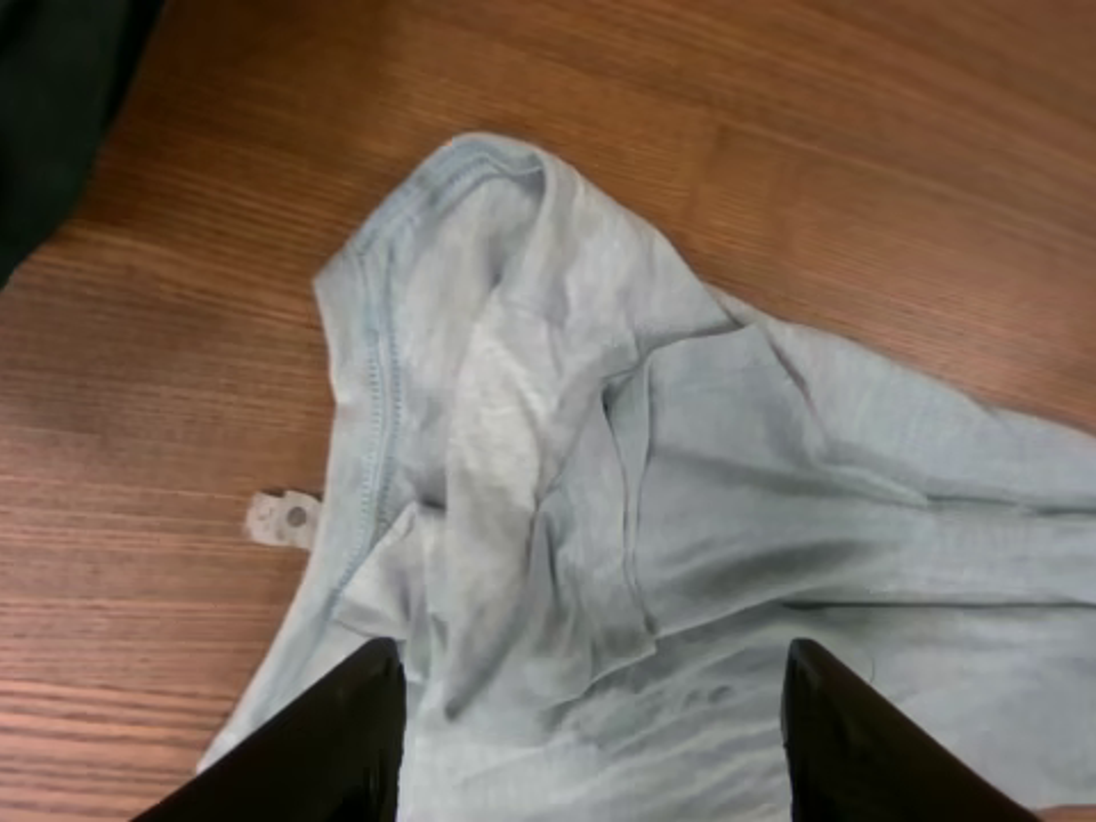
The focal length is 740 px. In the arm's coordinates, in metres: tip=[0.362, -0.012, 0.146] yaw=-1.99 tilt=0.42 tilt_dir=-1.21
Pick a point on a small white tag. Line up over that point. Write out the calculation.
Small white tag: at (281, 524)
Where the gripper would land: (448, 438)
Offset right in the picture ≈ -0.053 m
Offset up in the picture ≈ -0.025 m
Picture right, in the arm's axes = (cos(yaw), sin(yaw)) = (cos(-1.99), sin(-1.99)) = (-0.407, -0.913)
Picture up, in the arm's axes = (-sin(yaw), cos(yaw)) = (0.913, -0.407)
Move = offset right × picture right + offset up × picture up = -0.053 × (-0.407, -0.913) + (-0.025) × (0.913, -0.407) = (-0.001, 0.059) m
Target = tip + move = (0.362, -0.012) + (-0.001, 0.059) = (0.361, 0.047) m
Distance to move = √((-0.001)² + 0.059²) = 0.059 m
Lined up before the move (within 0.02 m)? 0.059 ≥ 0.02, so no
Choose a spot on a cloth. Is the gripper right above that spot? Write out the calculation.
Cloth: at (656, 487)
Where the gripper would land: (448, 438)
Offset right in the picture ≈ 0.074 m
Offset up in the picture ≈ -0.022 m
Picture right, in the arm's axes = (cos(yaw), sin(yaw)) = (cos(-1.99), sin(-1.99)) = (-0.407, -0.913)
Picture up, in the arm's axes = (-sin(yaw), cos(yaw)) = (0.913, -0.407)
Move = offset right × picture right + offset up × picture up = 0.074 × (-0.407, -0.913) + (-0.022) × (0.913, -0.407) = (-0.050, -0.059) m
Target = tip + move = (0.362, -0.012) + (-0.050, -0.059) = (0.312, -0.071) m
Distance to move = √((-0.050)² + (-0.059)²) = 0.077 m
Lined up (within 0.02 m)? 0.077 ≥ 0.02, so no
